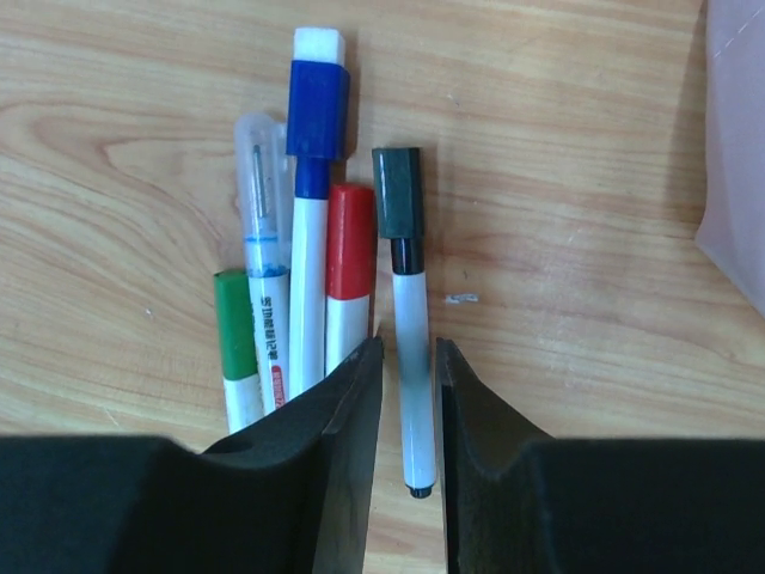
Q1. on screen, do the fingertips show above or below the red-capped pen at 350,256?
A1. Below.

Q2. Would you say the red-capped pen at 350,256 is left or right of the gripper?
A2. left

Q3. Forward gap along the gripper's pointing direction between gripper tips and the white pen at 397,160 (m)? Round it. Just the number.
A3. 0.03

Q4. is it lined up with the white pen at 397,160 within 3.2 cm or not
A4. No.

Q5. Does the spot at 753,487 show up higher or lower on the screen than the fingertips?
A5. Lower.

